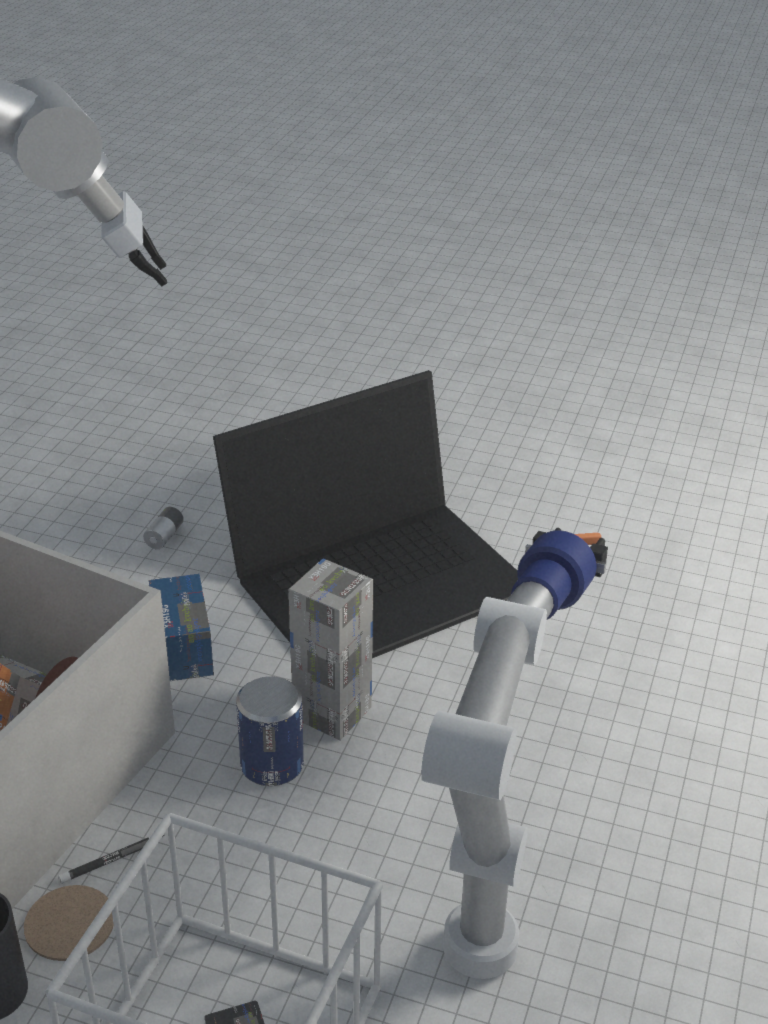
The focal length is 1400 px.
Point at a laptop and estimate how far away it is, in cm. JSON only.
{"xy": [357, 511], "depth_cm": 196.8}
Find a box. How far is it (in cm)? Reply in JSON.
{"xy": [332, 646], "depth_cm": 158.8}
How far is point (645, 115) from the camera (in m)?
3.394
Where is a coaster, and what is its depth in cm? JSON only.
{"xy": [65, 921], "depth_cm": 144.8}
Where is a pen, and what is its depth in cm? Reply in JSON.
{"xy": [102, 861], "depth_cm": 150.7}
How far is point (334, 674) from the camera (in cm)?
161.2
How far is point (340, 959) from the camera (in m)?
1.226
